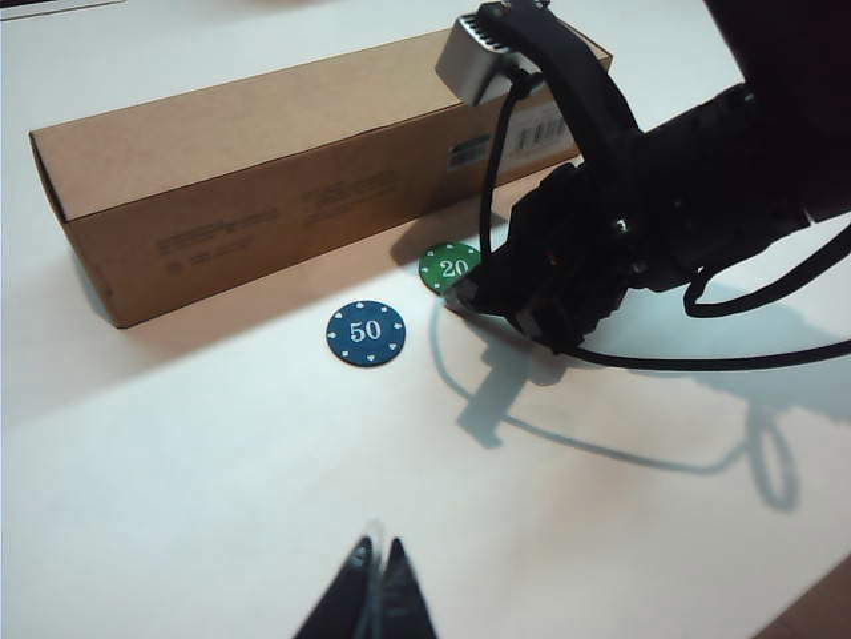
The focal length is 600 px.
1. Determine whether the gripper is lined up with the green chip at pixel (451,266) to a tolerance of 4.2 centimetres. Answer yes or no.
no
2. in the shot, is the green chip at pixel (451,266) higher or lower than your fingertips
In the shot, the green chip at pixel (451,266) appears higher than the fingertips.
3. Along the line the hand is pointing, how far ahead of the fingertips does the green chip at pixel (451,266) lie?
It's 233 millimetres.
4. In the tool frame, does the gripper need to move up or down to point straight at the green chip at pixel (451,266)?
The gripper should go down.
